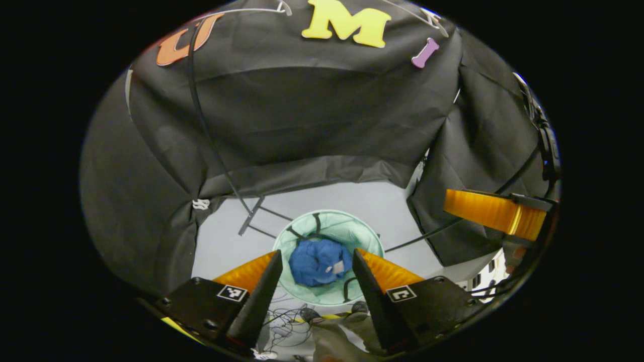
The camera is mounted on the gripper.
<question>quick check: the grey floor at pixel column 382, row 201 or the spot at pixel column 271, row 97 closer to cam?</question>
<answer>spot at pixel column 271, row 97</answer>
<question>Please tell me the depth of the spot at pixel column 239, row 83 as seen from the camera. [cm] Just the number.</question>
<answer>40.8</answer>
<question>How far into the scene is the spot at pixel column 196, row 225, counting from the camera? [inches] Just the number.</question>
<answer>34.1</answer>
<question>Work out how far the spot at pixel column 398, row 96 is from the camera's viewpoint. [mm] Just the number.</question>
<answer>576</answer>
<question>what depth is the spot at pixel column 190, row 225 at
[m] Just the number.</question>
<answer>0.840</answer>
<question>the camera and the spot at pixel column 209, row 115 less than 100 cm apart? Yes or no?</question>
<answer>Yes</answer>
